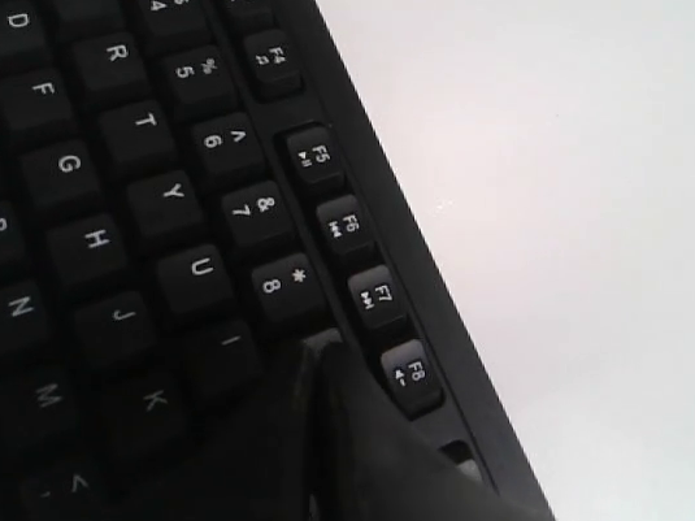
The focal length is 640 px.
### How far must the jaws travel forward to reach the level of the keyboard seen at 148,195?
Looks like 4.1 cm.

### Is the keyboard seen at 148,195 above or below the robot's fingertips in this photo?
The keyboard seen at 148,195 appears above the robot's fingertips in the photo.

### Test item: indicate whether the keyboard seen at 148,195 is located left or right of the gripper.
My answer: left.

